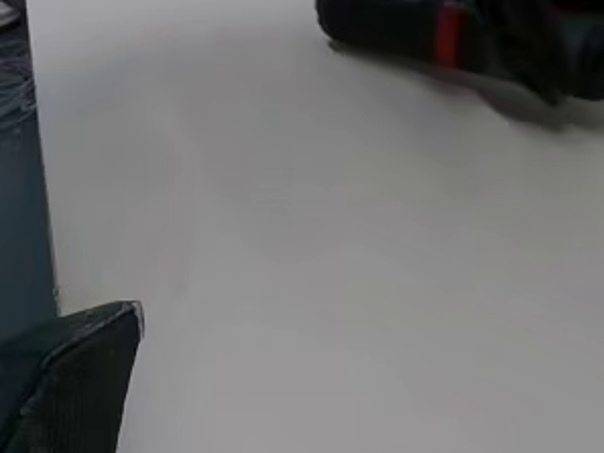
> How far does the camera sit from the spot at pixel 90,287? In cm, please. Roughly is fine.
about 30 cm
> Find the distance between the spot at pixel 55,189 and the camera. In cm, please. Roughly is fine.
about 34 cm
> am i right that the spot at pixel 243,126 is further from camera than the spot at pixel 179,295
yep
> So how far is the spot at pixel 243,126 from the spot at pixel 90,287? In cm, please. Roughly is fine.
about 10 cm
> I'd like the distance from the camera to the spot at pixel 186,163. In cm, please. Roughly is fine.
about 34 cm
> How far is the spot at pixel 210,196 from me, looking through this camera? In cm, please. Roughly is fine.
about 32 cm
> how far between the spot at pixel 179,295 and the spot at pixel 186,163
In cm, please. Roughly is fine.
about 7 cm
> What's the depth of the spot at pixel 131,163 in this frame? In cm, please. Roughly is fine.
about 35 cm
